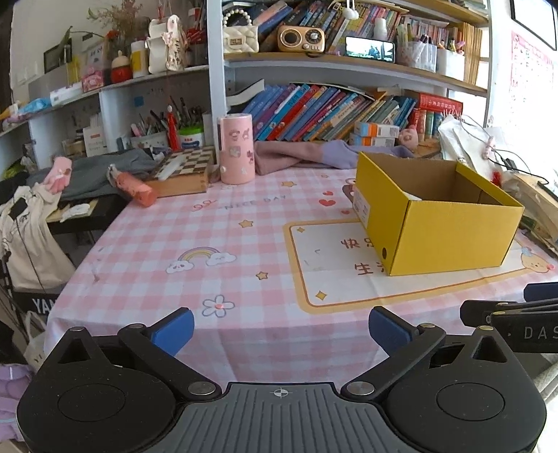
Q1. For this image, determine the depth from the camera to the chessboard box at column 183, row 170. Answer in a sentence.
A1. The chessboard box at column 183, row 170 sits 60.2 centimeters from the camera.

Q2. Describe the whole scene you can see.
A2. A table with a pink checked cover stands in a cluttered room, with an open yellow box on its right side and a pink cylinder and a checkered board toward the back. Behind it are shelves full of books and assorted items. Black gripper parts with blue pads show along the bottom of the view.

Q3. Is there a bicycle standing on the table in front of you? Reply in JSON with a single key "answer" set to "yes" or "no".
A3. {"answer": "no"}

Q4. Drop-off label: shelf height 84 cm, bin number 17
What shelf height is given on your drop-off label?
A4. 84 cm

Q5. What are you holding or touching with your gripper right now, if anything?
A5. I'm not holding anything; there is nothing between my black jaws.

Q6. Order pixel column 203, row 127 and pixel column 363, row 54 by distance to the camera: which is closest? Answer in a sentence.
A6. Of pixel column 203, row 127 and pixel column 363, row 54, the one in front from the camera's view is pixel column 363, row 54.

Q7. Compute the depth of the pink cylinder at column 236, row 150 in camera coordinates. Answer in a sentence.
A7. In this image, the depth of the pink cylinder at column 236, row 150 is roughly 58.7 centimeters.

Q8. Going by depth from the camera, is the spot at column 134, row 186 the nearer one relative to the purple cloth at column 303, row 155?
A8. Yes.

